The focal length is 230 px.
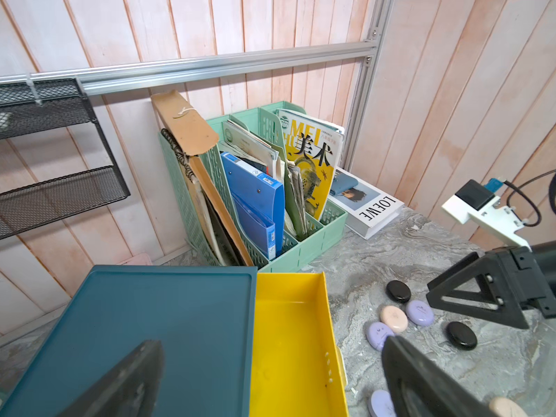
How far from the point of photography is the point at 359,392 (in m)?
0.38

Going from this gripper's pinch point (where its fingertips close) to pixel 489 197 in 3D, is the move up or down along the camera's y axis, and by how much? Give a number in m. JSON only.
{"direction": "up", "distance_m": 0.065}

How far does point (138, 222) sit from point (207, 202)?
262 millimetres

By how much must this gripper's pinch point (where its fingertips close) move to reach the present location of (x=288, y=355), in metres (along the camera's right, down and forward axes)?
(0.014, 0.110, 0.178)

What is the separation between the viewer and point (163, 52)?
1.368 feet

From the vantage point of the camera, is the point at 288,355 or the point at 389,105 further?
the point at 389,105

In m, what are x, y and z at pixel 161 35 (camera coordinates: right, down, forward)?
(-0.202, -0.280, 0.404)

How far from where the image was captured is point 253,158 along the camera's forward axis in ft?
1.53

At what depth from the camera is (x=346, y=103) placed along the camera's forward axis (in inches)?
30.99

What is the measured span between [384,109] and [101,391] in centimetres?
86.6

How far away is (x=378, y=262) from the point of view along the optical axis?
58.4 cm

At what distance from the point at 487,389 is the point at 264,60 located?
706 millimetres

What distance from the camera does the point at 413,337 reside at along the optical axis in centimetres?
45.3

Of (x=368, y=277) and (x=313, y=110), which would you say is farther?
(x=313, y=110)

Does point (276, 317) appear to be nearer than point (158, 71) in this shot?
Yes

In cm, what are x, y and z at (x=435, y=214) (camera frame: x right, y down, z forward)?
(49.7, 1.9, 75.3)

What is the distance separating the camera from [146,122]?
1.471 feet

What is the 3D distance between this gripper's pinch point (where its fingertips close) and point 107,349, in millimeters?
211

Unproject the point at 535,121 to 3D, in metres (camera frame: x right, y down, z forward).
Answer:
(0.565, -0.178, 0.530)

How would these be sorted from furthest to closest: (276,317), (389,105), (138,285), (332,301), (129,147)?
(389,105), (332,301), (129,147), (276,317), (138,285)

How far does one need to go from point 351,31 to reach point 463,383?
79.2cm

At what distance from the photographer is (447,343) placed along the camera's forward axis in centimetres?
44.8

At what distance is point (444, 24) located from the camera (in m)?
0.59

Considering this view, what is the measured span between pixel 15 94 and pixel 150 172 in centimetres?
23.3

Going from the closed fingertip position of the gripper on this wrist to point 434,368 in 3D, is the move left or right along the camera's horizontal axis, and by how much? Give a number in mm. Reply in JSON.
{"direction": "right", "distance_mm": 53}

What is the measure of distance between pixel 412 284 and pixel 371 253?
10.9 centimetres

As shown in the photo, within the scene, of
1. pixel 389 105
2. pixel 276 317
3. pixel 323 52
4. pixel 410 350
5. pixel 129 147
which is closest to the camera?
pixel 410 350
